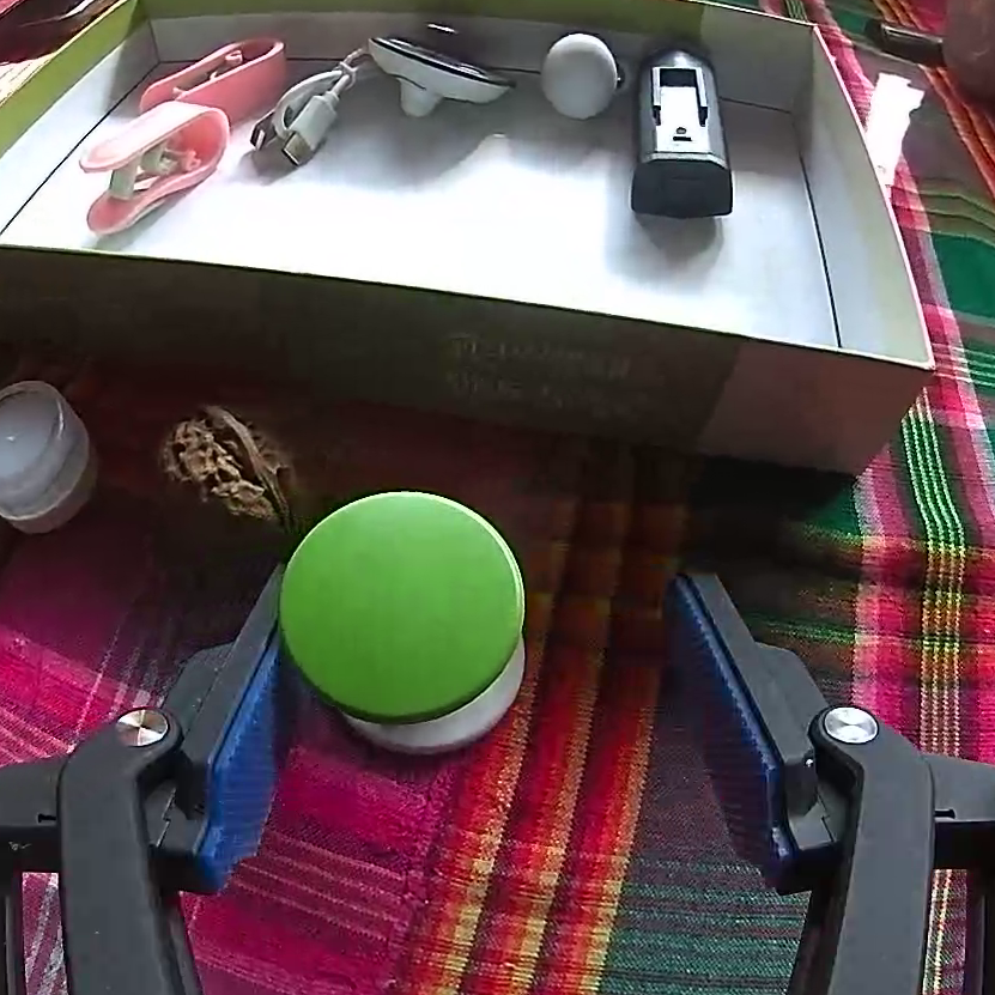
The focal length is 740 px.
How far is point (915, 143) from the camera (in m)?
0.224
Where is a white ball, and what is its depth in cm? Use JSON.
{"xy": [582, 72], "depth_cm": 20.1}
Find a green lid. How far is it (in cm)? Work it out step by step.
Location: (402, 601)
Edge pixels: (304, 676), (500, 536)
Span in the image = sqrt((500 - 304)^2 + (676 - 536)^2) = 241 px
Real span: about 3.2 cm
Distance from the camera = focal length * real span / span in the image = 740 * 3.2 / 241 = 9.8 cm
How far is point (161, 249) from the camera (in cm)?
18.1
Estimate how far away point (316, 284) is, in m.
0.124
